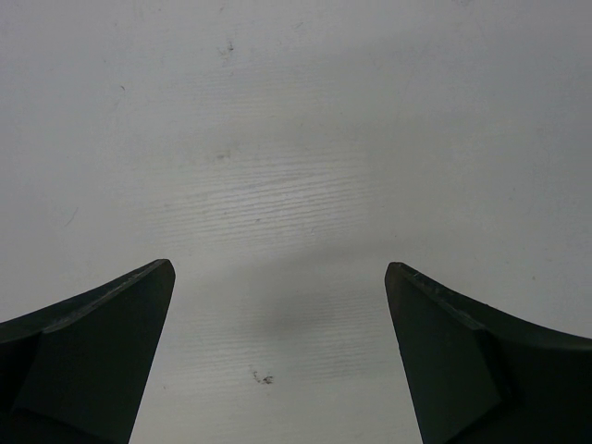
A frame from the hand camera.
Tell me: the surface at 530,325 or the surface at 108,253, which is nearer the camera?
The surface at 530,325 is the nearer one.

The surface at 530,325 to the surface at 261,189, how far, in centimeters? No need to be exact.
23 cm or so.

Depth to the surface at 261,189, please. I need it in centimeters. No need to be exact.
Maybe 29 cm.

Find the depth of the surface at 225,373. I need it in centimeters. No need to be exact.
About 29 cm from the camera.

How far off is the surface at 426,422 from whoever took this picture, in centimeters? No need to be exact.
I'd say 11 cm.

